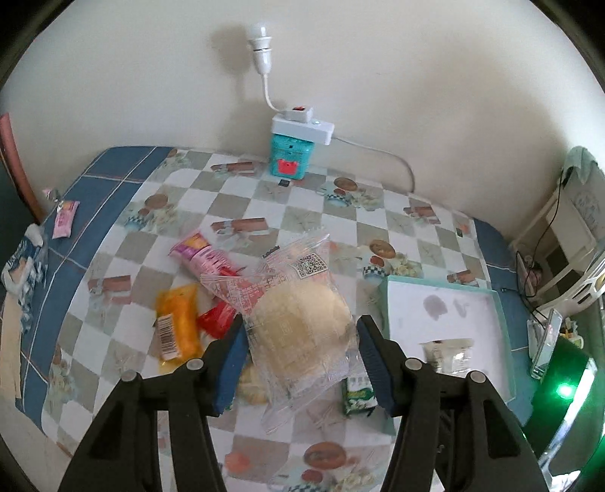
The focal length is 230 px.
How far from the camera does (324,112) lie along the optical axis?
396 millimetres

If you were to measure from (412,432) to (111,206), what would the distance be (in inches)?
21.27

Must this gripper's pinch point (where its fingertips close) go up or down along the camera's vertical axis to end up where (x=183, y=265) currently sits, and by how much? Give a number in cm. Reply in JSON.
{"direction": "up", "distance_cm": 2.7}

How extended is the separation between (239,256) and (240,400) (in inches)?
7.99

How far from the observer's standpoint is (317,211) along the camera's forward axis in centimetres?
42.1

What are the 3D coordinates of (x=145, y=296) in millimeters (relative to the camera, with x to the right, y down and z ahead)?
(-222, 52, 275)

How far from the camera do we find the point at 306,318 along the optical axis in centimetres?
11.5

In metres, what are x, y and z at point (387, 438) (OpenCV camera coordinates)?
(0.112, 0.233, 0.222)

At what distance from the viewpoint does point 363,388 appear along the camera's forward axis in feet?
0.781

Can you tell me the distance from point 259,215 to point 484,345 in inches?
19.14

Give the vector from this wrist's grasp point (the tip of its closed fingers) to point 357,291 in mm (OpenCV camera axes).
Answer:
(84, 12, 210)

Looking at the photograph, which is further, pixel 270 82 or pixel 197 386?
pixel 270 82

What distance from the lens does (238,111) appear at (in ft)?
1.338

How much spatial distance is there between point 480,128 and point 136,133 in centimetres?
85.1

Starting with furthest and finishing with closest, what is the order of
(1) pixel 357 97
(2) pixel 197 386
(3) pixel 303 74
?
(1) pixel 357 97
(3) pixel 303 74
(2) pixel 197 386

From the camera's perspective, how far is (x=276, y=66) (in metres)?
0.322

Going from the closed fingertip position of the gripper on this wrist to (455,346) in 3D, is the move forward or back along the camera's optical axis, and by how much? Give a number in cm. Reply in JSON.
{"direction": "forward", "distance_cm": 4.4}

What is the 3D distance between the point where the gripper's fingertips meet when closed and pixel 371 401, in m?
0.185

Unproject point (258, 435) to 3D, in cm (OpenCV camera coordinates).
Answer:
(-4.9, 20.2, 21.0)

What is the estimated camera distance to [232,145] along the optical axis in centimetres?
47.8

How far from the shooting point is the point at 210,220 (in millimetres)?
367

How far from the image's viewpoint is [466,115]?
0.328 meters

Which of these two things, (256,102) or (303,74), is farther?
(256,102)

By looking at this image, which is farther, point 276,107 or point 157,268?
point 276,107

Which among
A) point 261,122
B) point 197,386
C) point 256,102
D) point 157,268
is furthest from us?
point 261,122

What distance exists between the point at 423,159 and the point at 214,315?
1.699 ft

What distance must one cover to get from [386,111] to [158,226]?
480 mm
